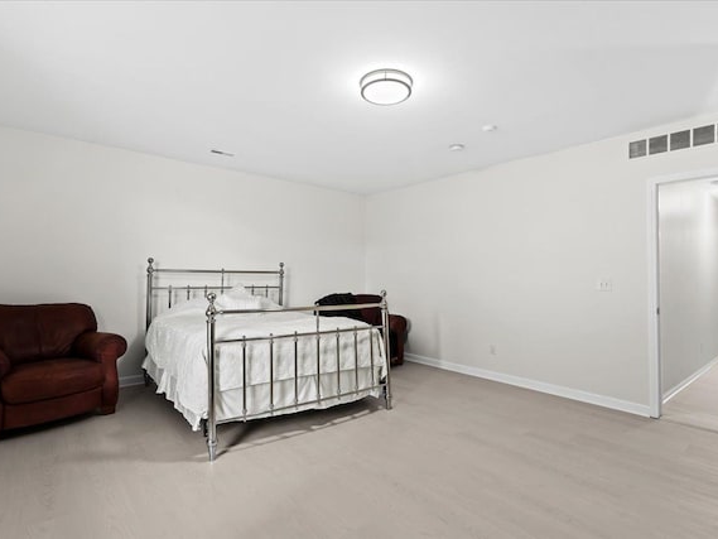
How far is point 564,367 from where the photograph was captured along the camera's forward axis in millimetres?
4207

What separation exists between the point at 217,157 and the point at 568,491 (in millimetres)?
4704

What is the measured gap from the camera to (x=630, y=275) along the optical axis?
3.73m

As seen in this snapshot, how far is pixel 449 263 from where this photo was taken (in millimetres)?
5458

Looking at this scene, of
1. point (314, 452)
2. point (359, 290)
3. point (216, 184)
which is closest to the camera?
point (314, 452)

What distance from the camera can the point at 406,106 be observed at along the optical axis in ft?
10.8

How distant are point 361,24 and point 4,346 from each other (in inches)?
157

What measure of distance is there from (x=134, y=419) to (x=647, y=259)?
16.1 feet

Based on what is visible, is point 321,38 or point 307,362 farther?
point 307,362

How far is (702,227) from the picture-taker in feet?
17.5

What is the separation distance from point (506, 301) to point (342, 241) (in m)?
2.89

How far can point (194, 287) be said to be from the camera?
5.07m

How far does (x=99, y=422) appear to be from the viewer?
347 centimetres

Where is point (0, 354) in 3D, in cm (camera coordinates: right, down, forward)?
(-277, 65, 311)

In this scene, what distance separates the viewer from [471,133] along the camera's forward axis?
3.85 m

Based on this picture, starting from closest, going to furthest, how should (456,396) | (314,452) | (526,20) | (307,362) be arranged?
(526,20) < (314,452) < (307,362) < (456,396)

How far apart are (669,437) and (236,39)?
4295mm

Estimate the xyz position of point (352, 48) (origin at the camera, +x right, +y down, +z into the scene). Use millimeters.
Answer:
(-38, -1372, 2445)

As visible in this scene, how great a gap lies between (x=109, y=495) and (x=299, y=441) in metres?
1.26

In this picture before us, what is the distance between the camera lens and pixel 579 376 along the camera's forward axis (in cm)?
408

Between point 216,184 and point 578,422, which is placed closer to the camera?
point 578,422

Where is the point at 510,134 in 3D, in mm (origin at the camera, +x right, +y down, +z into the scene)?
(1496, -1333, 3851)
